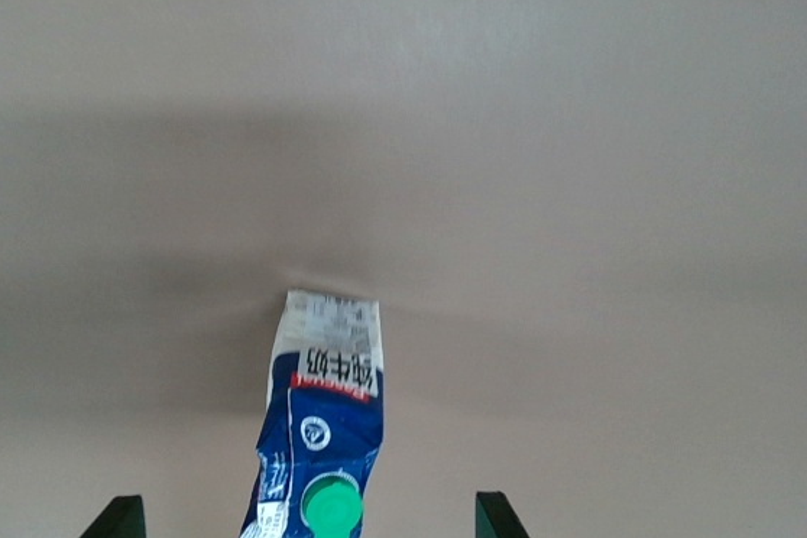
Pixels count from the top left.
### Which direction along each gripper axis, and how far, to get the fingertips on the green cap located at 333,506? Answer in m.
Travel 0.005 m to the right, 0.064 m down and 0.122 m forward.

